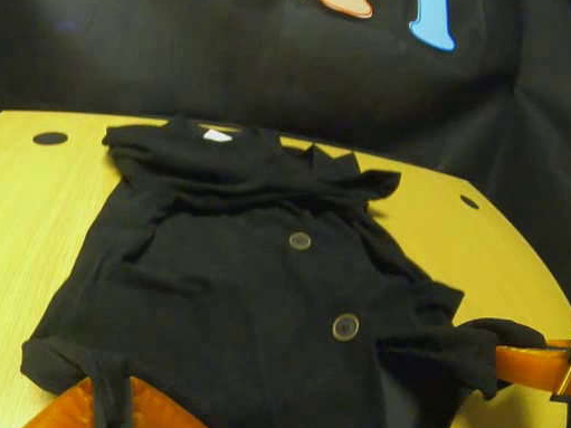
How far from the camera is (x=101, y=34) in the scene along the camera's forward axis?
1.766 ft

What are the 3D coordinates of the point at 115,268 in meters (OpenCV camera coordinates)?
(-0.122, 0.046, 0.233)

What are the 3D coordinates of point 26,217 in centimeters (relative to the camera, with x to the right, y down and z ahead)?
(-23.0, 0.1, 25.5)

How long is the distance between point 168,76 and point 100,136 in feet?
0.96

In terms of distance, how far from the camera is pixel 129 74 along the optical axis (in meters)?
0.61

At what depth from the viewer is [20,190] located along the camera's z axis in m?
0.28

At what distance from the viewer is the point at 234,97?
729 mm

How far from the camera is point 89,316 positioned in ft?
0.64

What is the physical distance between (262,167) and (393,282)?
190 mm

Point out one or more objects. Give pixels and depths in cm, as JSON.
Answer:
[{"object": "black buttoned garment", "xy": [255, 294], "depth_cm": 26.8}]

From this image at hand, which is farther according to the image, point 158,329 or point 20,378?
point 158,329

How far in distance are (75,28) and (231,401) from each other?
718 millimetres

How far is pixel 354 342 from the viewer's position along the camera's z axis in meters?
0.26

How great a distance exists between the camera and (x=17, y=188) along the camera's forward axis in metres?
0.28

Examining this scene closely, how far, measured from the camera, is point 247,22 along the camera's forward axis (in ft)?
2.11

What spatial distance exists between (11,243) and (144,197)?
134 mm

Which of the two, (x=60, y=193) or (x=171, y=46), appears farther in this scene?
(x=171, y=46)

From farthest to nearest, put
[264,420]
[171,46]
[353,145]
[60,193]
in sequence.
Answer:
[353,145] → [171,46] → [60,193] → [264,420]
